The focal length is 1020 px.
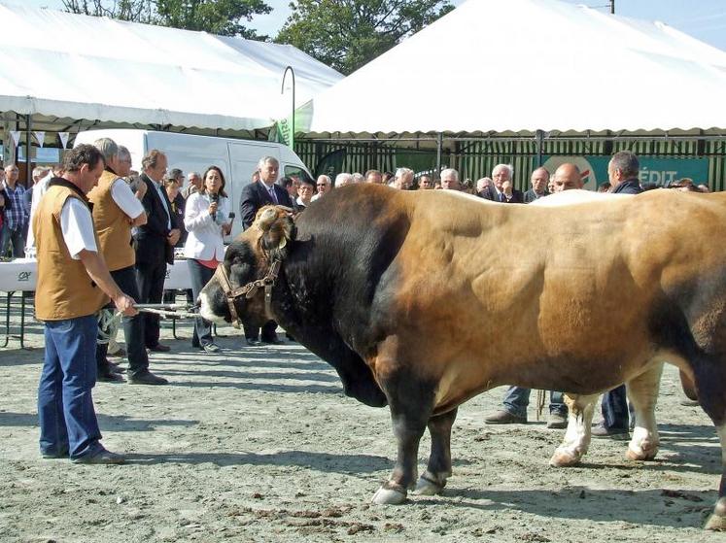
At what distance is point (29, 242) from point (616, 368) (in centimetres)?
839

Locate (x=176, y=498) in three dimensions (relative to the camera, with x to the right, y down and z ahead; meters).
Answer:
(-1.12, 1.36, 6.09)

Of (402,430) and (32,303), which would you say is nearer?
(402,430)

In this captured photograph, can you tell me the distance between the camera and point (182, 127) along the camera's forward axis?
25.2 meters

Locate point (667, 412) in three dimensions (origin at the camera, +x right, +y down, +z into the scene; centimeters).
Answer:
(275, 127, 919)

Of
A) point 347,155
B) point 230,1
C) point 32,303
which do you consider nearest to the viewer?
point 32,303

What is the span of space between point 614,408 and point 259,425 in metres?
2.85

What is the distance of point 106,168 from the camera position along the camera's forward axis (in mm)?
9508

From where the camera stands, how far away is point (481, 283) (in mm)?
5660

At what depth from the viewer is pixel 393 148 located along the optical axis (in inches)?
1046

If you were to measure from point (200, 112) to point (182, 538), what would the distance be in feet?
65.2

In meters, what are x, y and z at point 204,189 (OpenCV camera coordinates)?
(-1.93, -1.00, 12.39)

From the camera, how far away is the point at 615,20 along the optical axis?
21.5 m

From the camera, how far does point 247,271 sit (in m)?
6.25

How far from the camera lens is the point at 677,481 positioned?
6734 mm

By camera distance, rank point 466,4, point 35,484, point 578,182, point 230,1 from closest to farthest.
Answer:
point 35,484 → point 578,182 → point 466,4 → point 230,1

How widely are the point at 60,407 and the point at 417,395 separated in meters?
2.74

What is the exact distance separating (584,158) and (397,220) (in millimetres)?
15712

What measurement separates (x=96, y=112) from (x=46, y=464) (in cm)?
1634

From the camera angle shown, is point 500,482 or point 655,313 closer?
point 655,313

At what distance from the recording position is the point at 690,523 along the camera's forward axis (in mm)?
5738

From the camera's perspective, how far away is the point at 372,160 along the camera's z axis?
2681 cm

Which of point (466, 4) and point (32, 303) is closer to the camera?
point (32, 303)
